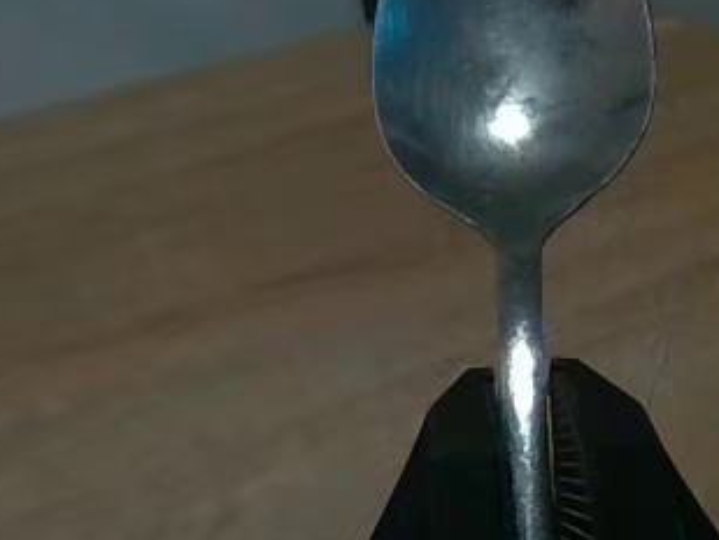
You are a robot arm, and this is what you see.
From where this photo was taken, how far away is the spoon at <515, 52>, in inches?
approximately 4.7 in
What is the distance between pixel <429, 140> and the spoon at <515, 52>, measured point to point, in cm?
approximately 1.6 cm
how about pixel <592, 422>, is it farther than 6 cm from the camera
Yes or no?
yes
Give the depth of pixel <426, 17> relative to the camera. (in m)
approximately 0.126 m
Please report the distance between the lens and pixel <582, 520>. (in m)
approximately 0.079 m
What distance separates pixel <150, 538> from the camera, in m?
approximately 0.281 m
